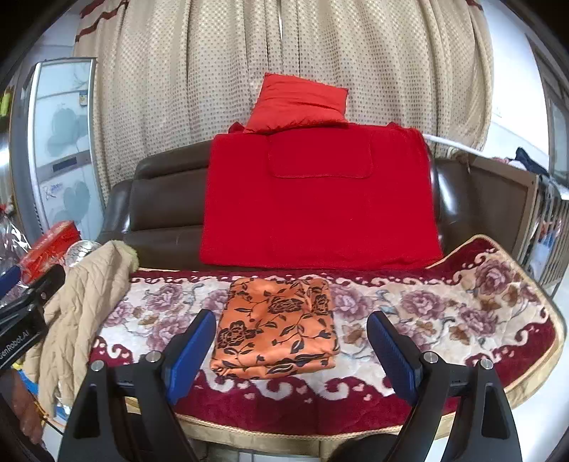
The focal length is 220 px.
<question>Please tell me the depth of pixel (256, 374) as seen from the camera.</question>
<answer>35.1 centimetres</answer>
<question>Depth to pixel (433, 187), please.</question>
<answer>71.7 centimetres</answer>
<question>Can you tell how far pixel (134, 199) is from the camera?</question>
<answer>85.4 centimetres</answer>
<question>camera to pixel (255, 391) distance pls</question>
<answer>33.9 centimetres</answer>
